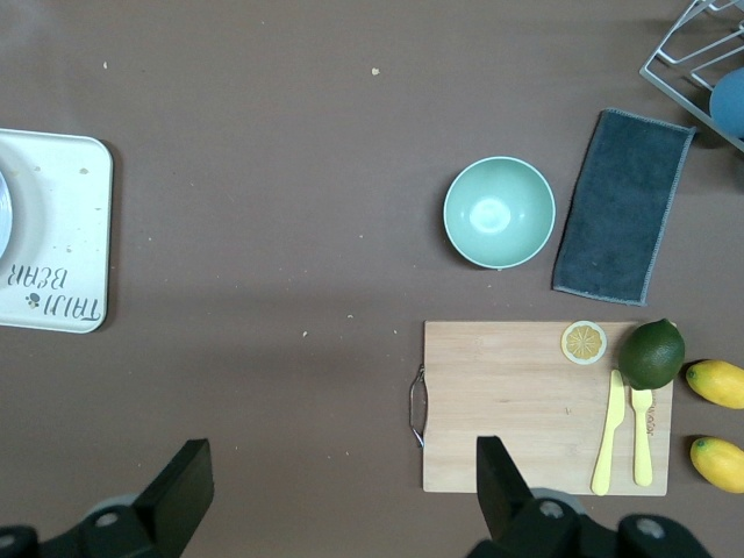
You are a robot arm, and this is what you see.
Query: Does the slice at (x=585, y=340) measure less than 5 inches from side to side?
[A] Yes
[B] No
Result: A
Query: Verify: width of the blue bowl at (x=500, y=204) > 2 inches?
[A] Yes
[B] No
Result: A
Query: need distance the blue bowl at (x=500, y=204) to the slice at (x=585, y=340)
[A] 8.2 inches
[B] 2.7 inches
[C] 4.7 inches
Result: A
